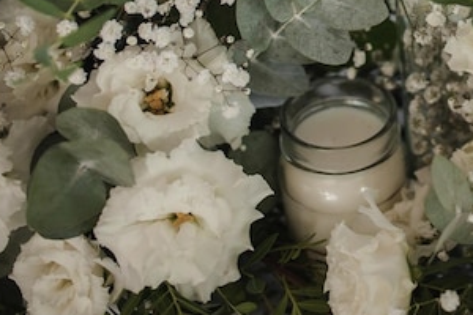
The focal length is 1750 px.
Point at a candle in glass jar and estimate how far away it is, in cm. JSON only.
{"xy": [338, 155], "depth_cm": 110.2}
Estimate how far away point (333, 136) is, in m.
1.117
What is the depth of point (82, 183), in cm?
105.0
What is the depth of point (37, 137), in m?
1.088
